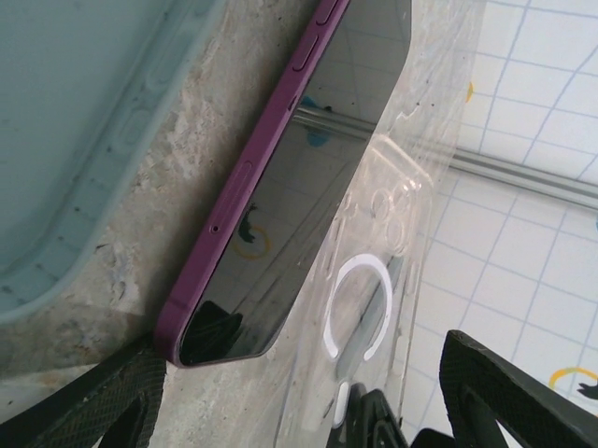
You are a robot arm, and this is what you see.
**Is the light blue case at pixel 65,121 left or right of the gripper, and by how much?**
left: 1.5 inches

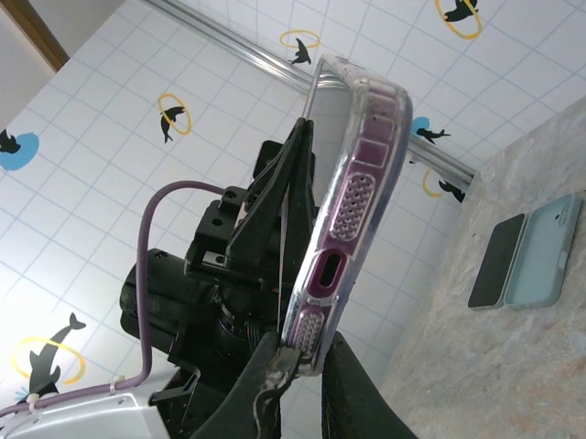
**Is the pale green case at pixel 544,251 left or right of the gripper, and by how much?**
right: 11.5 inches

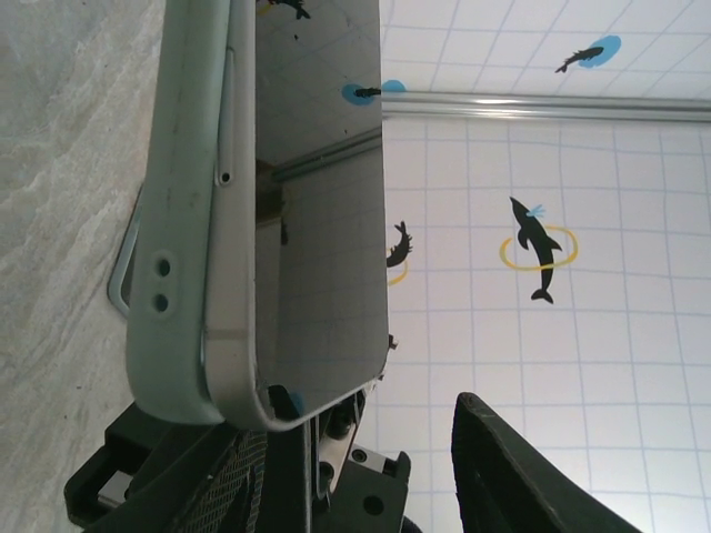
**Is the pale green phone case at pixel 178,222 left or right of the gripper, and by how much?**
left: 1.0 inches

